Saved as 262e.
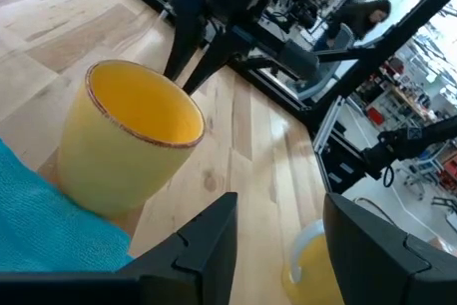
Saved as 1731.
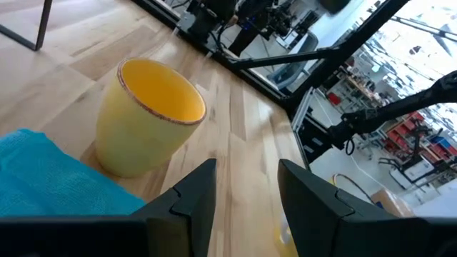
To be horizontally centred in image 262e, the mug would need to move right.
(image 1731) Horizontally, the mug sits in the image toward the left.
